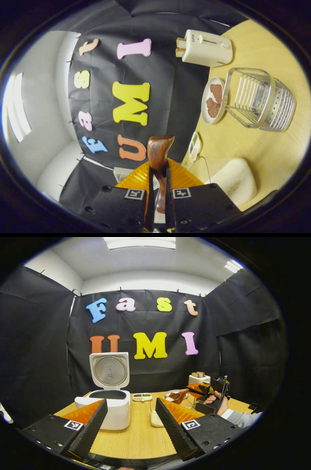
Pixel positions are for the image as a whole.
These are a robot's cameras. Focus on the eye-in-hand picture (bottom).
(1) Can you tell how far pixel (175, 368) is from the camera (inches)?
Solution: I'd estimate 41.0in.
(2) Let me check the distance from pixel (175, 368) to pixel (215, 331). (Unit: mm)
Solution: It comes to 731mm.
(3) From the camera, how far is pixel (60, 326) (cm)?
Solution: It's roughly 65.5cm from the lens.
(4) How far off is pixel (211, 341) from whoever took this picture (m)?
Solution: Somewhere near 1.078m.
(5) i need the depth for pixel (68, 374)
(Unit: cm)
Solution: The depth is 74.9cm.
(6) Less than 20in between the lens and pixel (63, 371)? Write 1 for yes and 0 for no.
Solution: 0
